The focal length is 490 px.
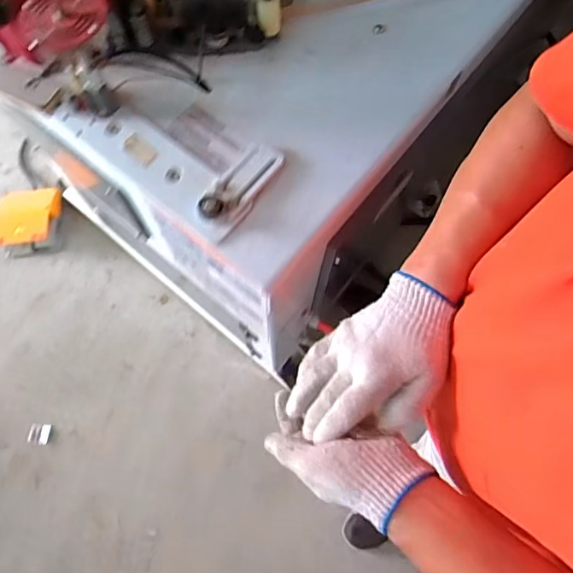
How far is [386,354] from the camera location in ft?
1.45

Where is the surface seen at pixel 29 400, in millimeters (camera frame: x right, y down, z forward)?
(-728, 319, 1396)

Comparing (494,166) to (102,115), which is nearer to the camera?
(494,166)

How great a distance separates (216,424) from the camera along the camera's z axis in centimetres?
142.3

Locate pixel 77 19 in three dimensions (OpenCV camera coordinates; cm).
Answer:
(-25.7, -32.9, 56.2)

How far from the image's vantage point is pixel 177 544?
1.34 m

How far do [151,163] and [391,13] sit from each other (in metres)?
0.47

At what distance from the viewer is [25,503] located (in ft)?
4.35

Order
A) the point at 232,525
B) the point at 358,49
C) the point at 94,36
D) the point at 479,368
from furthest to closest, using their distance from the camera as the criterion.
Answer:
the point at 232,525, the point at 358,49, the point at 94,36, the point at 479,368

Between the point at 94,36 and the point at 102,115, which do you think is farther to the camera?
the point at 102,115

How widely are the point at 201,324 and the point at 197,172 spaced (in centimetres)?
84.6

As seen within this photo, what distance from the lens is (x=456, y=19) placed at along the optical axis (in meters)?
0.81

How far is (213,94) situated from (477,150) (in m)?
0.44

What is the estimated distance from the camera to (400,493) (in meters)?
0.43

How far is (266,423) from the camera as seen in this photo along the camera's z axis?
4.645 feet

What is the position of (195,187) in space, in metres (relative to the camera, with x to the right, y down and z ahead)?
(-0.131, -0.144, 0.693)

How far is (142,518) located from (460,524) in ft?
3.73

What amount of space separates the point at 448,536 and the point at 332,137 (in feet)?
1.76

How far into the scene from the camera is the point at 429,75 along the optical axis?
79.0cm

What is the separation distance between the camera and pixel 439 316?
451mm

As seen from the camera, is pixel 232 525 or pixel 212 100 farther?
pixel 232 525

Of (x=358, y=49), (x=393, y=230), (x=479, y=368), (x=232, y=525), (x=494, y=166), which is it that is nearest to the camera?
(x=479, y=368)

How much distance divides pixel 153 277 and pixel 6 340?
0.46 metres
